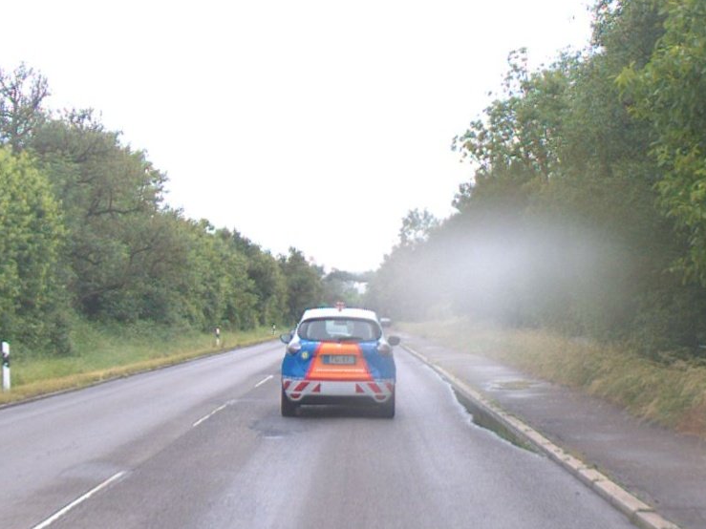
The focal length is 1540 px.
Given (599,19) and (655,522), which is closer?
(655,522)

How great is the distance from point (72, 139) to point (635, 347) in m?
37.3

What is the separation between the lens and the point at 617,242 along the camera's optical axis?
91.4 ft

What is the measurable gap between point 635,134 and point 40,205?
2663 cm

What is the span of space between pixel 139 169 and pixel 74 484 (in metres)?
55.3

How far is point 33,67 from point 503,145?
20888 millimetres

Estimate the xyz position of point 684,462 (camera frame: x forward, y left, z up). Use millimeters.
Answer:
(14947, -3235, -1842)

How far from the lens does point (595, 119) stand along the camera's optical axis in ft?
86.8

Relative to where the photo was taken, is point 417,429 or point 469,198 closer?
point 417,429

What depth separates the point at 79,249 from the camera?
61134 mm

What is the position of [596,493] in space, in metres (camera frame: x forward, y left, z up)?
(13.13, -2.09, -1.87)

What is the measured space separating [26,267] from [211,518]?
124 feet

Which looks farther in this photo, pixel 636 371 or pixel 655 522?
pixel 636 371

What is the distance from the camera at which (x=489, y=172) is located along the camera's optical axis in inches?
3055

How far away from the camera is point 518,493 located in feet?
42.9

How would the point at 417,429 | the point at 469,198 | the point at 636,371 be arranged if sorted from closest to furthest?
the point at 417,429 → the point at 636,371 → the point at 469,198

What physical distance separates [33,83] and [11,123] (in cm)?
247

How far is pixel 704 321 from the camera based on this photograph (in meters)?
25.1

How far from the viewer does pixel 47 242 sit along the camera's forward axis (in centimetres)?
4863

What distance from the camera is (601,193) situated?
25208 mm

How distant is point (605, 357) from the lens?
26011 millimetres

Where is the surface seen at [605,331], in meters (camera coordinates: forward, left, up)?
(28.13, -4.61, -1.17)

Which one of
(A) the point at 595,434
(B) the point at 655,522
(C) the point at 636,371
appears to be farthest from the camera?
(C) the point at 636,371
